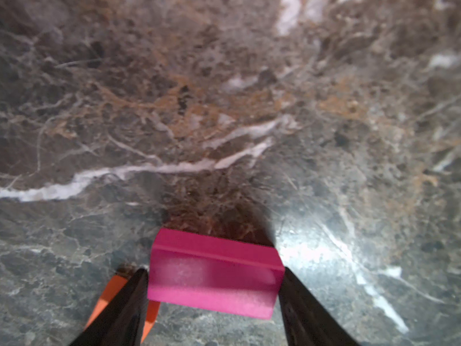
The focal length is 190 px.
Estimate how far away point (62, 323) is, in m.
0.119
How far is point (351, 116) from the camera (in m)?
0.082
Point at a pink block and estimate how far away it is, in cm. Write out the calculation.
Position in the image: (209, 273)
Opposite edges: (150, 262), (280, 285)
Size in the image = sqrt((280 - 150)^2 + (285 - 262)^2) = 132 px
Physical size: about 5.9 cm
Distance from the camera = focal length * physical size / size in the image = 190 * 5.9 / 132 = 8.5 cm
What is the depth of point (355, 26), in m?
0.074
